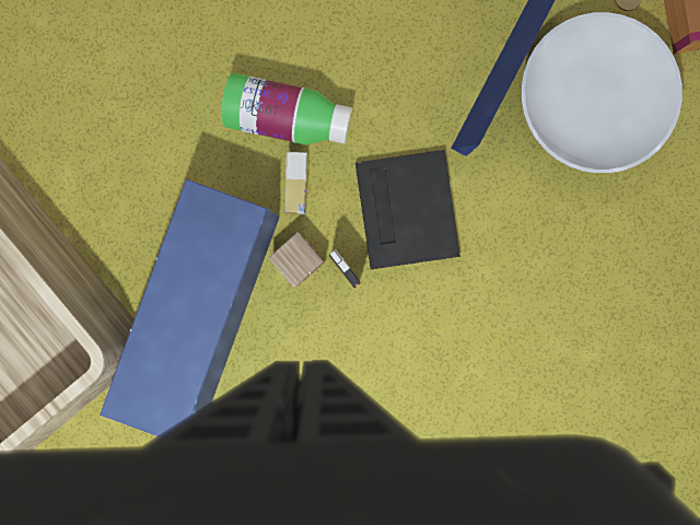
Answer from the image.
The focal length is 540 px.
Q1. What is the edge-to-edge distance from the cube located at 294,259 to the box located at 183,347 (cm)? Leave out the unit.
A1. 0.7

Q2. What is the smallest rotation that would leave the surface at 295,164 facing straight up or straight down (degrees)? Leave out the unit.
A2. 0

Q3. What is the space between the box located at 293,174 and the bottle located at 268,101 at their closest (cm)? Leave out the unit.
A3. 0.6

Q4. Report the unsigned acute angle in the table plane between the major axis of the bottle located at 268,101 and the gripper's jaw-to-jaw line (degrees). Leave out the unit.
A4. 13

